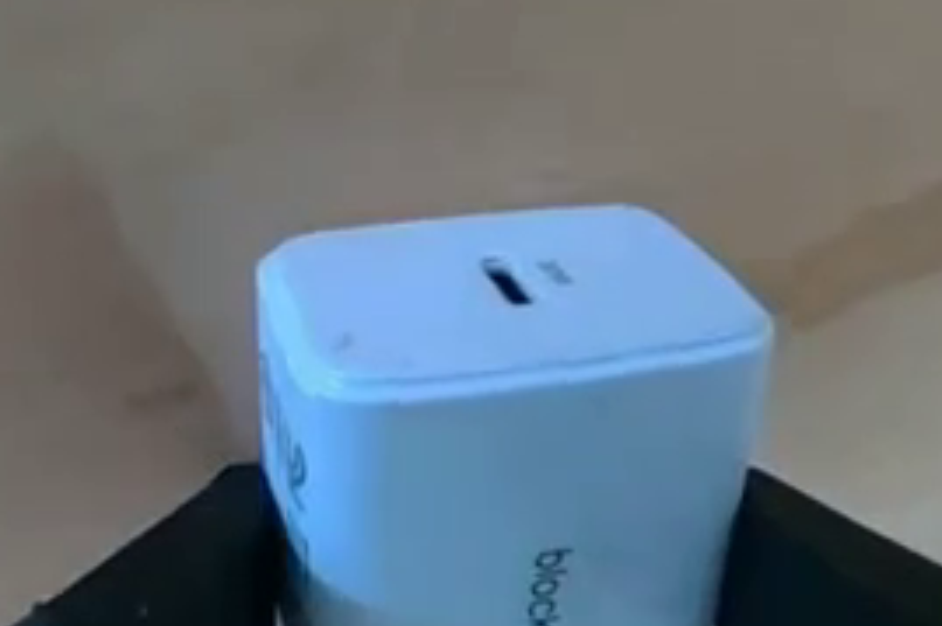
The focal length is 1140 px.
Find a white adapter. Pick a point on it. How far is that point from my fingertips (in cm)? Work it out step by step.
Where the fingertips would meet: pixel (503, 513), depth ~ 10.9 cm
White adapter: pixel (513, 358), depth ~ 8.3 cm
Ahead = object depth - fingertip depth = 8.3 - 10.9 = -2.6 cm
Right of the fingertips ~ -0.2 cm
Down from the fingertips ~ -1.6 cm
Total distance = sqrt(ahead**2 + right**2 + down**2) = sqrt((-2.6)**2 + (-0.2)**2 + (-1.6)**2) = 3.1 cm
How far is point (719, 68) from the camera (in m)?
0.107
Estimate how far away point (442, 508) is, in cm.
8.5
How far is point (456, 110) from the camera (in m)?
0.102
